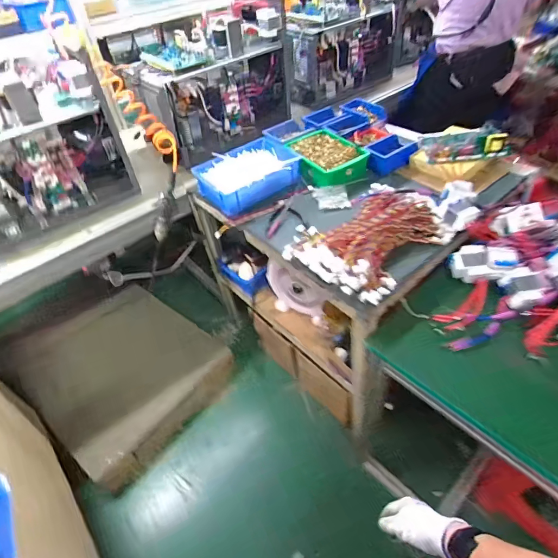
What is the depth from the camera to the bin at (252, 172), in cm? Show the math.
Edge pixels: (202, 197), (297, 155)
Actual span across the line of sight ~ 34.0 cm
Span in the image = sqrt((297 - 202)**2 + (197 - 155)**2) = 104 px
Focal length ~ 380 px
Depth = focal length * actual span / span in the image = 380 * 34.0 / 104 = 124.2 cm
